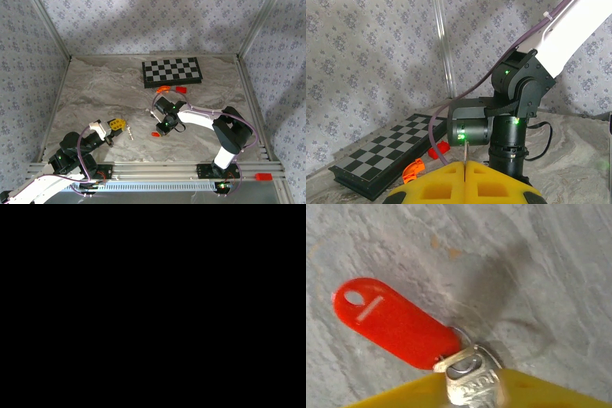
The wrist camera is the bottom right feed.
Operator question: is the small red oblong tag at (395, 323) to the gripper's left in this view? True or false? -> true
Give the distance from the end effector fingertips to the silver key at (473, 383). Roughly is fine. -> 0.02 m
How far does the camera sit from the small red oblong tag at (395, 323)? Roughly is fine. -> 0.10 m
